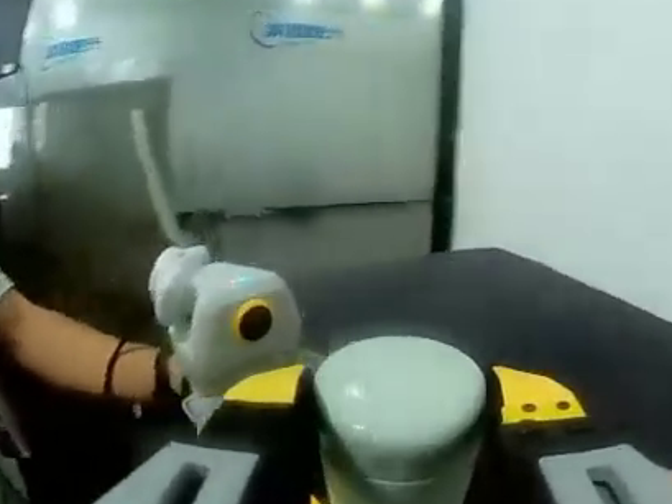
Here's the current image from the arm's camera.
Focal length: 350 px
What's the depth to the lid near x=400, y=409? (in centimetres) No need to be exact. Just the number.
9
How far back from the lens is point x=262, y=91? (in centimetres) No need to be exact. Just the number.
78
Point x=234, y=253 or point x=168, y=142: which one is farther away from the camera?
point x=234, y=253
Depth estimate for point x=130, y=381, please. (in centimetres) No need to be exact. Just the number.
27
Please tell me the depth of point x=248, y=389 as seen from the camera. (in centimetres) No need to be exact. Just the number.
10
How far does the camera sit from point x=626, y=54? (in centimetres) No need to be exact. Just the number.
35
